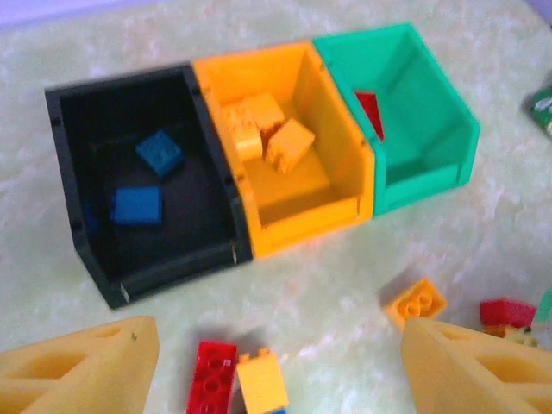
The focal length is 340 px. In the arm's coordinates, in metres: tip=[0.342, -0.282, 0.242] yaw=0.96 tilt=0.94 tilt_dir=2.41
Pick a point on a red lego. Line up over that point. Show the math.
Red lego: at (217, 357)
Going straight down, the gripper lands at: (240, 343)
Gap right in the picture: about -0.019 m
Gap up in the picture: about -0.012 m
Picture right, in the arm's axes = (cos(yaw), sin(yaw)) = (cos(0.96), sin(0.96)) = (0.574, 0.819)
Picture up, in the arm's axes = (-sin(yaw), cos(yaw)) = (-0.819, 0.574)
Move = gap right * picture right + gap up * picture up = -0.019 * (0.574, 0.819) + (-0.012) * (-0.819, 0.574) = (-0.001, -0.022) m
Target = tip + move = (0.342, -0.282) + (-0.001, -0.022) = (0.341, -0.304) m
Length of the move = sqrt((-0.001)^2 + (-0.022)^2) = 0.022 m
Already lined up (within 0.02 m)? 0.022 >= 0.02, so no
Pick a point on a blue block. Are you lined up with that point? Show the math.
Blue block: at (159, 151)
Going straight down, the gripper lands at: (240, 343)
Gap right in the picture: about -0.089 m
Gap up in the picture: about 0.169 m
Picture right, in the arm's axes = (cos(yaw), sin(yaw)) = (cos(0.96), sin(0.96)) = (0.574, 0.819)
Picture up, in the arm's axes = (-sin(yaw), cos(yaw)) = (-0.819, 0.574)
Move = gap right * picture right + gap up * picture up = -0.089 * (0.574, 0.819) + 0.169 * (-0.819, 0.574) = (-0.189, 0.024) m
Target = tip + move = (0.342, -0.282) + (-0.189, 0.024) = (0.153, -0.258) m
Length of the move = sqrt((-0.189)^2 + 0.024^2) = 0.191 m
Lined up (within 0.02 m)? 0.191 >= 0.02, so no
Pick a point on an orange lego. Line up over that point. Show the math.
Orange lego: at (420, 299)
Going straight down, the gripper lands at: (240, 343)
Gap right in the picture: about 0.166 m
Gap up in the picture: about 0.040 m
Picture right, in the arm's axes = (cos(yaw), sin(yaw)) = (cos(0.96), sin(0.96)) = (0.574, 0.819)
Picture up, in the arm's axes = (-sin(yaw), cos(yaw)) = (-0.819, 0.574)
Move = gap right * picture right + gap up * picture up = 0.166 * (0.574, 0.819) + 0.040 * (-0.819, 0.574) = (0.063, 0.159) m
Target = tip + move = (0.342, -0.282) + (0.063, 0.159) = (0.405, -0.123) m
Length of the move = sqrt(0.063^2 + 0.159^2) = 0.171 m
Already lined up (within 0.02 m)? 0.171 >= 0.02, so no
